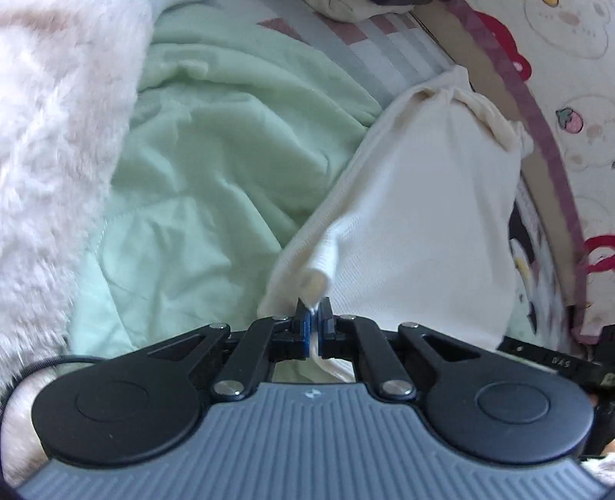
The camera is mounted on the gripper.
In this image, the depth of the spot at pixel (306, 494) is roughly 3.5 centimeters.
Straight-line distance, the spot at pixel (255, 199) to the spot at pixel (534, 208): 72.9 centimeters.
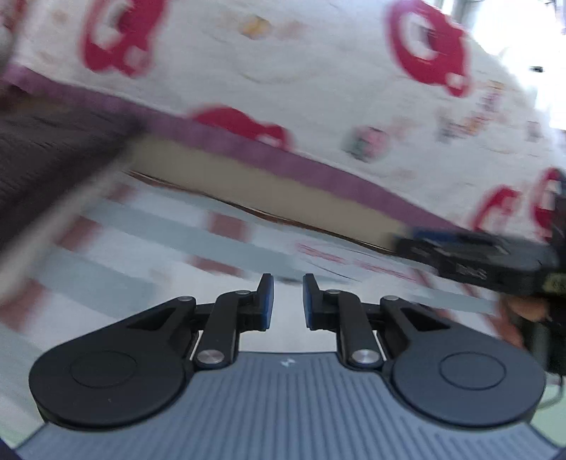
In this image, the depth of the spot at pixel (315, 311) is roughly 10.2 centimeters.
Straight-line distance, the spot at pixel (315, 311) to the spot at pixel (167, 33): 46.7 centimeters.
